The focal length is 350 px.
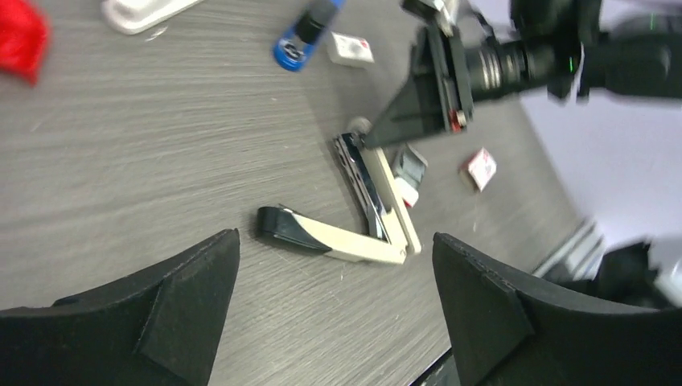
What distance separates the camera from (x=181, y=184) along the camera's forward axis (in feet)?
0.860

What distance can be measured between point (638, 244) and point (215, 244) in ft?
1.651

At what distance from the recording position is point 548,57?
295 millimetres

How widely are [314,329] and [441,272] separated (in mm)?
180

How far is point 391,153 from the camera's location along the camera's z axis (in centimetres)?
40.8

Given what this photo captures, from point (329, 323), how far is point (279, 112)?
20.1cm

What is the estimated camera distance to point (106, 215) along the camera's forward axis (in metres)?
0.228

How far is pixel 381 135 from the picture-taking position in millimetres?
328

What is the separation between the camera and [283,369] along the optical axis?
0.848 feet

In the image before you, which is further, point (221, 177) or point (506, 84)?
point (506, 84)

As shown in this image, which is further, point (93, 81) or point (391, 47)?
point (391, 47)

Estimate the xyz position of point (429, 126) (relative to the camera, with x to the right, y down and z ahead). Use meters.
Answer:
(0.083, -0.064, 0.322)

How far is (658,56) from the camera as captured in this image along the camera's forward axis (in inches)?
9.81

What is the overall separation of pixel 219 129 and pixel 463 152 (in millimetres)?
345

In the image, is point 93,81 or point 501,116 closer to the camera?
point 93,81

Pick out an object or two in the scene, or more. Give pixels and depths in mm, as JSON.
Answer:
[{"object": "blue stapler", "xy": [302, 40], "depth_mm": 342}, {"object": "larger cream-and-black stapler", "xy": [346, 242], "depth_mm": 306}]

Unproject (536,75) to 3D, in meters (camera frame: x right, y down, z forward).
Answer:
(0.171, -0.104, 0.300)

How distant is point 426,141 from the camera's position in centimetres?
45.7
